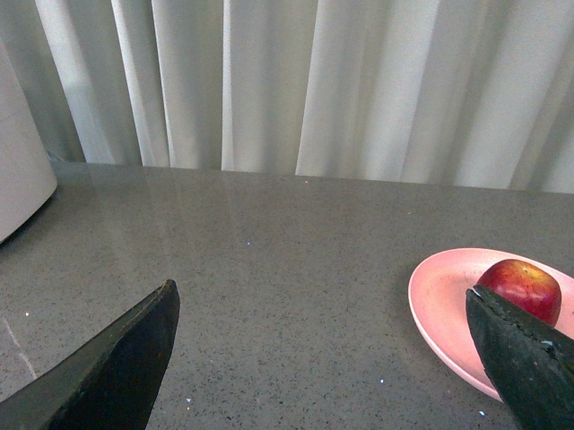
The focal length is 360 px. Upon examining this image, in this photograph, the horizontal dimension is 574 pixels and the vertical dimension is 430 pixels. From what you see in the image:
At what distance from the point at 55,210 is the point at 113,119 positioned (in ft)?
0.73

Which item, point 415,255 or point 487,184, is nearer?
point 415,255

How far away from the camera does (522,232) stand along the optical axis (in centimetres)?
56.2

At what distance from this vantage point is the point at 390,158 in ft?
2.26

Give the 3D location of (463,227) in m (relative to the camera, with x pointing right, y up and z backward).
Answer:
(0.284, -0.012, -0.571)

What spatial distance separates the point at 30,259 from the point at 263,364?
0.38 m

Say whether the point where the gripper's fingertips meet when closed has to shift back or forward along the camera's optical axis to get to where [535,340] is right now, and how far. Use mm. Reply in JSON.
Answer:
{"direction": "back", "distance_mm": 27}

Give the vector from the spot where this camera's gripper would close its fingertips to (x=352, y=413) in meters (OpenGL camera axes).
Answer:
(0.049, -0.150, -0.214)

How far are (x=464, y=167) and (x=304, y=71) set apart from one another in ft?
1.19

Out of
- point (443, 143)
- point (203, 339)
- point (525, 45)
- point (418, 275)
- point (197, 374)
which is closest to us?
point (197, 374)

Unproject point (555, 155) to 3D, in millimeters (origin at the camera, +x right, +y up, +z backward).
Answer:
(506, 123, -667)

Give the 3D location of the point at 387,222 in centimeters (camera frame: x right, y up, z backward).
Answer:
(16.5, -0.3, -58.3)

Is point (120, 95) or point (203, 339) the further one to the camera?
point (120, 95)

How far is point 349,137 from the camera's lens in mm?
692

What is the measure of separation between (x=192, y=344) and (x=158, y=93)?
0.50 m

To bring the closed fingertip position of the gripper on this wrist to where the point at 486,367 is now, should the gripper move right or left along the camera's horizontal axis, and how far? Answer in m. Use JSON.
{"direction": "right", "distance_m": 0.042}

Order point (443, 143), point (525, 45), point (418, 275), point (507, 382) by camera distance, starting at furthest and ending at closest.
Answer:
point (443, 143) > point (525, 45) > point (418, 275) > point (507, 382)

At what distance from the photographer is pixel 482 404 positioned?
32.4cm

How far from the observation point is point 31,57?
0.68 metres

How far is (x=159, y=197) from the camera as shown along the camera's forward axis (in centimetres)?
65.7

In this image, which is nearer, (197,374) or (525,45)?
(197,374)

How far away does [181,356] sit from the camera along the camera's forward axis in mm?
365

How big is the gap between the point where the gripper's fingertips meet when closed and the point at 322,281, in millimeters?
366

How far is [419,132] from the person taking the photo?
65.7 cm

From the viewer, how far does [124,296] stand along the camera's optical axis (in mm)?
437

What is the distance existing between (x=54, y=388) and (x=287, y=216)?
0.54m

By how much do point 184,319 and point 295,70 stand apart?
466mm
